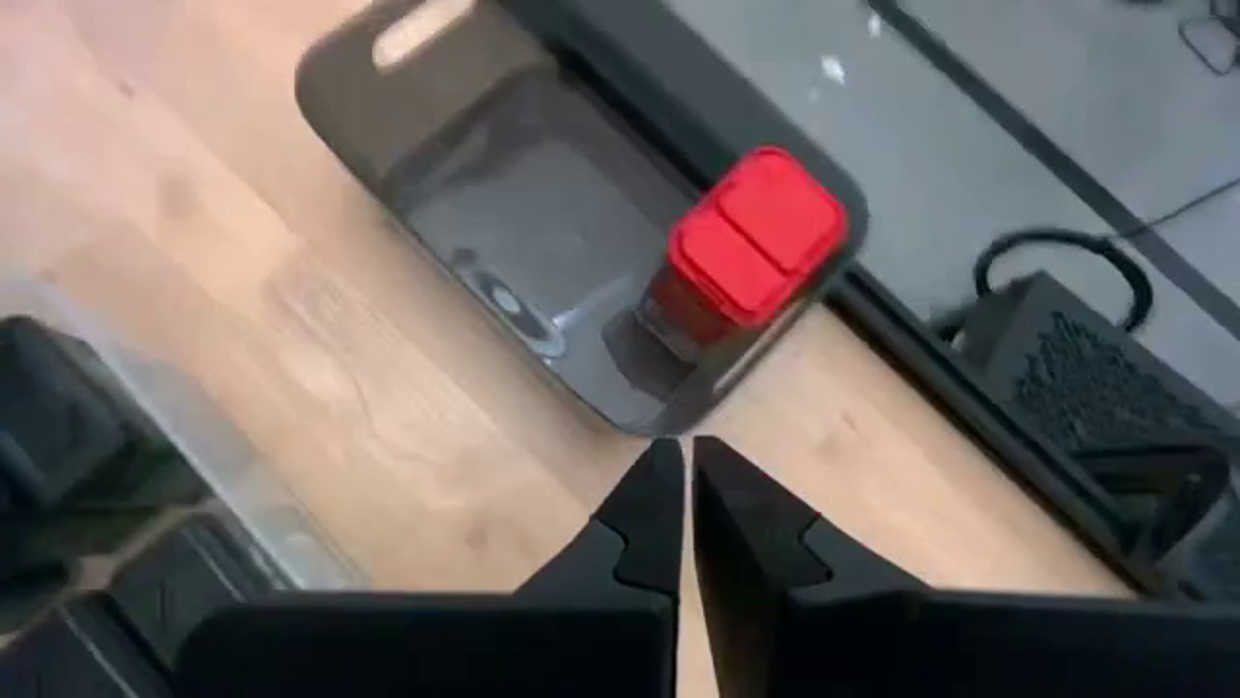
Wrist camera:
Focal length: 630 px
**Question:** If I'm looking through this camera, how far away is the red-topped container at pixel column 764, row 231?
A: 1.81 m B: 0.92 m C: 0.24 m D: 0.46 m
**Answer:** C

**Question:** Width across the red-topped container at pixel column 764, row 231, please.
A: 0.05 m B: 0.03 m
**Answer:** A

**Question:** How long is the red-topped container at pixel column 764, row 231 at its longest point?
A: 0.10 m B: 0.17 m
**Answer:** A

